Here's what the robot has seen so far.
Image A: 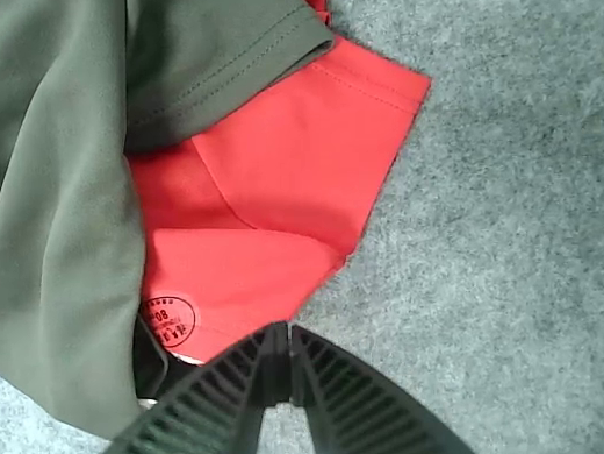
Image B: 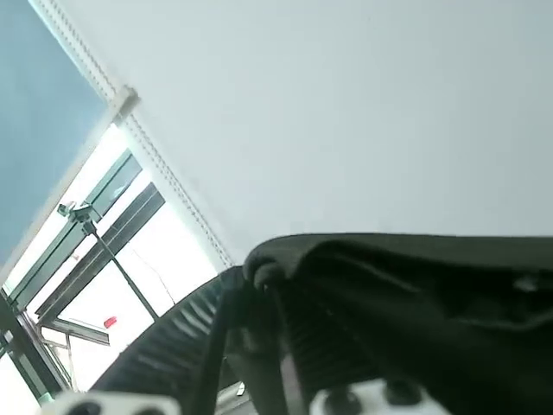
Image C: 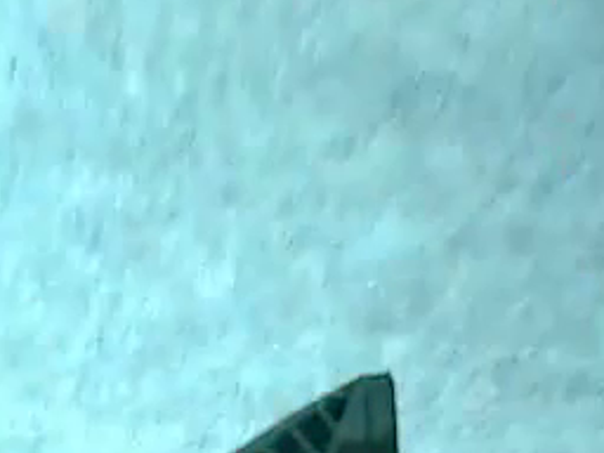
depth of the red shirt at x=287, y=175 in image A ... 23.8 centimetres
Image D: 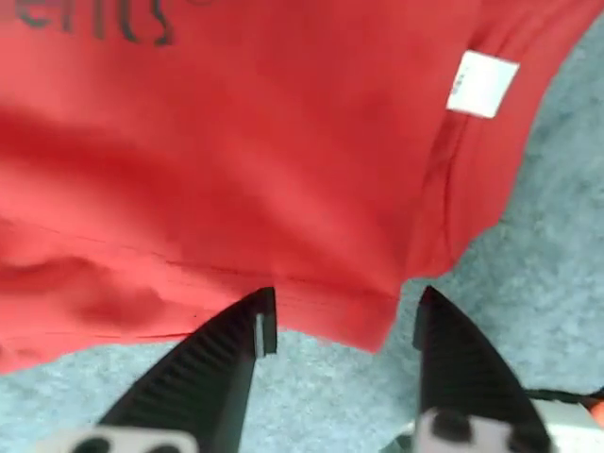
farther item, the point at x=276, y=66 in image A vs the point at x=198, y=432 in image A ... the point at x=276, y=66 in image A
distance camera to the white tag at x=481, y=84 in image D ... 12.3 centimetres
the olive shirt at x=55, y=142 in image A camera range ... 20.6 centimetres
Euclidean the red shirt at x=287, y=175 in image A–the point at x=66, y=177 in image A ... 9.0 centimetres
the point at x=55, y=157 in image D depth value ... 12.5 centimetres
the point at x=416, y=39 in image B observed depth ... 49.6 centimetres
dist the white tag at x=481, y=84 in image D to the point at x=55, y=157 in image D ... 12.5 centimetres
